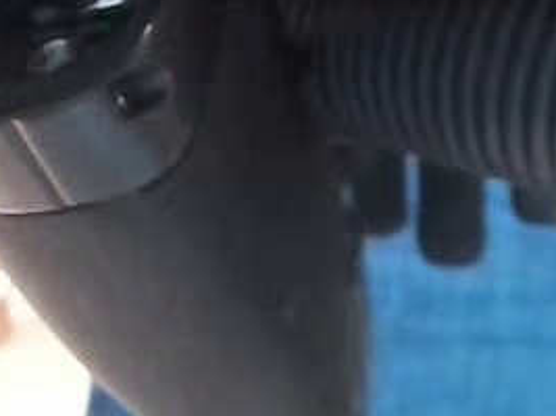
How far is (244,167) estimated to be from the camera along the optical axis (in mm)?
66

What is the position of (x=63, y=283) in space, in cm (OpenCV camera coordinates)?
(-2.2, 0.8, 7.0)

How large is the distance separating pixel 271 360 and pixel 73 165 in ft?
0.117

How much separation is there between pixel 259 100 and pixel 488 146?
2.4 cm

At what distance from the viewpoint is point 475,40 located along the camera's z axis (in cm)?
5.9

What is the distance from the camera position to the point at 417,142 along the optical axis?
0.066m

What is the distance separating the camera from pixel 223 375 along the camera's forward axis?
80 millimetres

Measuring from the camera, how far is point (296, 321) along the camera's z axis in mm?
79

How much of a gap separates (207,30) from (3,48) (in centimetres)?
1.8

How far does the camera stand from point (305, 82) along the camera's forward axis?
71 mm

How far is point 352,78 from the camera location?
67 mm

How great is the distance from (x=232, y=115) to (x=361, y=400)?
5.4 centimetres

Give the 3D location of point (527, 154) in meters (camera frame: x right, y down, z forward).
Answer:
(0.024, -0.005, 0.059)

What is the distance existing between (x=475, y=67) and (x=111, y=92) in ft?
0.110

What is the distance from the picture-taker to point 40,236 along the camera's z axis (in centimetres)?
6.6

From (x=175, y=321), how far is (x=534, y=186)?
0.136 feet

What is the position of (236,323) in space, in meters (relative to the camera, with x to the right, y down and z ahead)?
(-0.004, 0.013, 0.075)

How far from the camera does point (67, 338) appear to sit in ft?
0.255
